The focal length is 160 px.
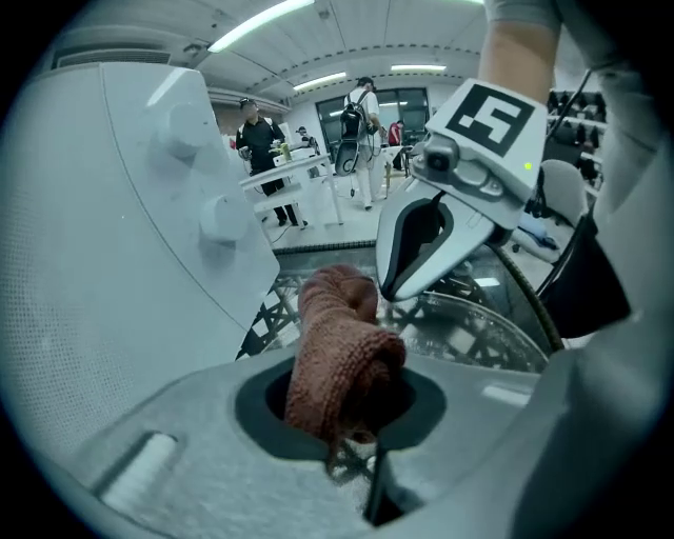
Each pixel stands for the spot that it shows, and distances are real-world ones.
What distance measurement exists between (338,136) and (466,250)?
6.329 meters

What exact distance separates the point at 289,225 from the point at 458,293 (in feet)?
7.517

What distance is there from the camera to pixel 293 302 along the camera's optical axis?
0.192m

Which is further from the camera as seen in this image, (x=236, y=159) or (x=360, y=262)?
(x=236, y=159)

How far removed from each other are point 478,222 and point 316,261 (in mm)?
205

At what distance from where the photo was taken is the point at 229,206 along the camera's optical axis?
0.107 m

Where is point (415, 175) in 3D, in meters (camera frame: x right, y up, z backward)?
(0.074, 0.085, -0.129)

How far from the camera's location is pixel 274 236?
2068mm

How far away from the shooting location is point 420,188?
126 mm

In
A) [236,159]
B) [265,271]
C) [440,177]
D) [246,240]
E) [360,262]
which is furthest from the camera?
[236,159]

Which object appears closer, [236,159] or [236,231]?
[236,231]

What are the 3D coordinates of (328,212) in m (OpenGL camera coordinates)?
(-0.136, 0.762, -2.210)

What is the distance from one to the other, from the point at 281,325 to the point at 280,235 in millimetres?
2062

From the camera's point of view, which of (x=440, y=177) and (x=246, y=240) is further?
(x=246, y=240)

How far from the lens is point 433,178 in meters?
0.115

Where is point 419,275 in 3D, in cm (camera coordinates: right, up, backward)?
(6.9, -0.9, -12.4)

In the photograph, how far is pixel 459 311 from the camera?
13.6 cm

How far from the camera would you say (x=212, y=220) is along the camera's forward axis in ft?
0.305

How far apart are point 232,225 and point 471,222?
0.190m

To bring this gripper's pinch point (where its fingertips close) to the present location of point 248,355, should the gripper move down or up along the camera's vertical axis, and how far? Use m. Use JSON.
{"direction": "down", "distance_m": 0.045}

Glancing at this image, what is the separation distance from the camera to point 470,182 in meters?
0.094

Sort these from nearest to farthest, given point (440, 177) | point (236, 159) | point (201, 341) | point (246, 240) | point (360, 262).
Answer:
point (201, 341) < point (440, 177) < point (246, 240) < point (360, 262) < point (236, 159)

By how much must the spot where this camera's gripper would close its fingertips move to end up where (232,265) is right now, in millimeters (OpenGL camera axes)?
(-102, 53, -16)

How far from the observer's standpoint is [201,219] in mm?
95

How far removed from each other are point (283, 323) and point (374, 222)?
1.747 m

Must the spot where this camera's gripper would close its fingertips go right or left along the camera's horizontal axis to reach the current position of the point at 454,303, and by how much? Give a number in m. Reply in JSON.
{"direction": "right", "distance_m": 0.116}

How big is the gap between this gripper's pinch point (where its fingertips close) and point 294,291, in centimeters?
11.8
